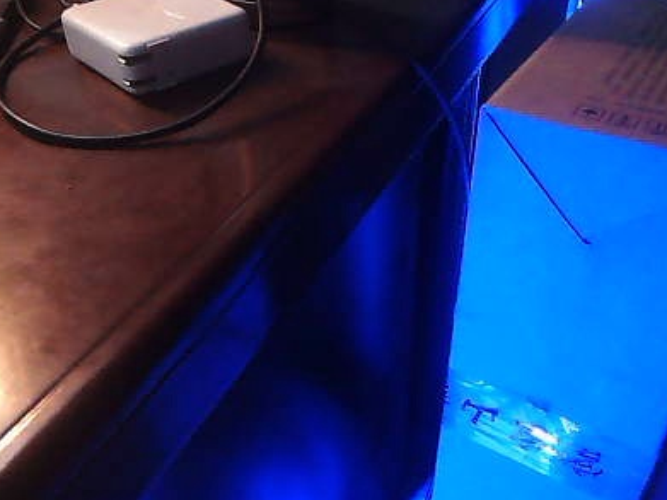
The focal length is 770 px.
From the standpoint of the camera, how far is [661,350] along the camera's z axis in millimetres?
349

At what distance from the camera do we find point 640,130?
0.317 metres

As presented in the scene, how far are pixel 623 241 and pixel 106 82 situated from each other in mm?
280

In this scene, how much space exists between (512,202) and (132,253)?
0.169 metres

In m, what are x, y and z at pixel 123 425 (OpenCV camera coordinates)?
(-0.070, 0.059, 0.258)

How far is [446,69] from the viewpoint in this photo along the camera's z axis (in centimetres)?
49.3

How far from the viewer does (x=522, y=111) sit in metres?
0.331

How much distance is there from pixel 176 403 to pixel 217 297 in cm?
4.3

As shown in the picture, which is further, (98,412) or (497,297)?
(497,297)

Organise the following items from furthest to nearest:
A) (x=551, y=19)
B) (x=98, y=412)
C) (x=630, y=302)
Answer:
(x=551, y=19), (x=630, y=302), (x=98, y=412)

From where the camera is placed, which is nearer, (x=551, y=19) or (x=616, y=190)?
(x=616, y=190)

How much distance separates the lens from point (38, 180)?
35.2 cm

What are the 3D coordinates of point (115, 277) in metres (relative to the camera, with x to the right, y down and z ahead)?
(-0.083, 0.010, 0.295)

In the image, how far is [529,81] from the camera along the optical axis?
35.4 cm

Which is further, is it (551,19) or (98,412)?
(551,19)

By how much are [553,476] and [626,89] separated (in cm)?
21.2

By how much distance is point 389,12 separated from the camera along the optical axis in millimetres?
509

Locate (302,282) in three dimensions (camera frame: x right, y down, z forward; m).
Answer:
(-0.014, 0.015, 0.362)

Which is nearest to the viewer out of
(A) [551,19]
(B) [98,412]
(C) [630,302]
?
(B) [98,412]

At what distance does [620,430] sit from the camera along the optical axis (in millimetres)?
384

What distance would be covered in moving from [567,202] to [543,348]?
8.5 cm

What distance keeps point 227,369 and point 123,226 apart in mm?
73

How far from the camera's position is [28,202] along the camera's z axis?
1.109 ft
